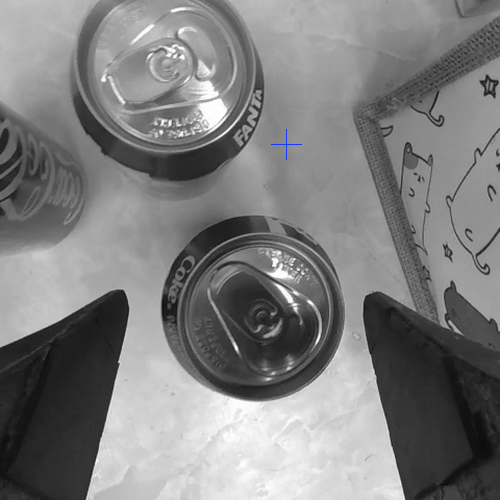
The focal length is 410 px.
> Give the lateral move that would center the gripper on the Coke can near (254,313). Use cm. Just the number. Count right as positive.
+0.3
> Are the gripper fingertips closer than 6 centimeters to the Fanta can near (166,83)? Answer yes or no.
no
